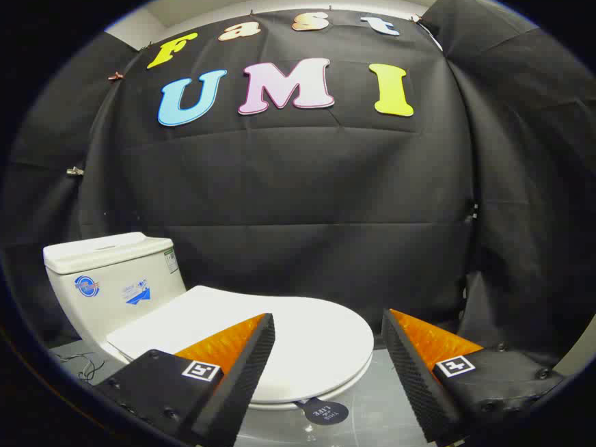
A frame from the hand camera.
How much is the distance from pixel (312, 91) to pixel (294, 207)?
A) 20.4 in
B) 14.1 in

A

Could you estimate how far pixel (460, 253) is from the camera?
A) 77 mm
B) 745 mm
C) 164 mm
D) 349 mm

B

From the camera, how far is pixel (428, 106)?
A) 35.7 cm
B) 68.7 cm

B

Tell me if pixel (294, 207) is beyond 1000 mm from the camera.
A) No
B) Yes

A

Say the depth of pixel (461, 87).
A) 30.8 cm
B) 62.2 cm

B

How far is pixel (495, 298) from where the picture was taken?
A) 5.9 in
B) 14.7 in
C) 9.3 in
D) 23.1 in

D

